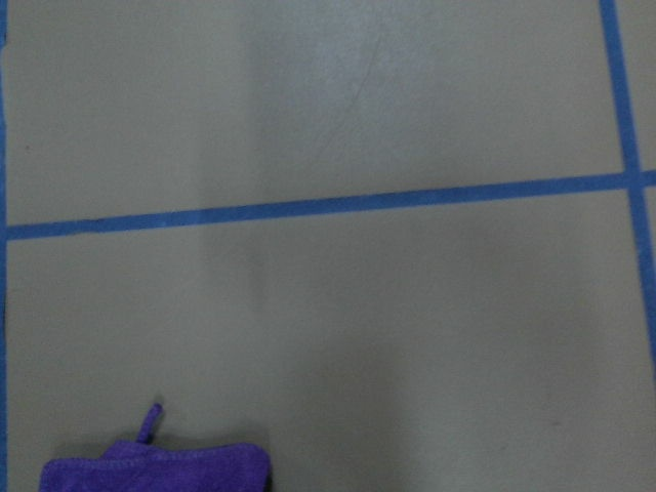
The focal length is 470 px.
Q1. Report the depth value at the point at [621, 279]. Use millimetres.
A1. Approx. 276 millimetres

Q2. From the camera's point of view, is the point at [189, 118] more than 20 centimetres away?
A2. Yes

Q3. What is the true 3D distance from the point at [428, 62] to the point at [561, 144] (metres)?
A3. Approx. 0.095 metres

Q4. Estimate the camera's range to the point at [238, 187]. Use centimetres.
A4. Approx. 30.0 centimetres

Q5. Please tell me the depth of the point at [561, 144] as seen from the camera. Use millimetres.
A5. Approx. 285 millimetres

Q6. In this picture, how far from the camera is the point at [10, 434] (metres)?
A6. Approx. 0.300 metres

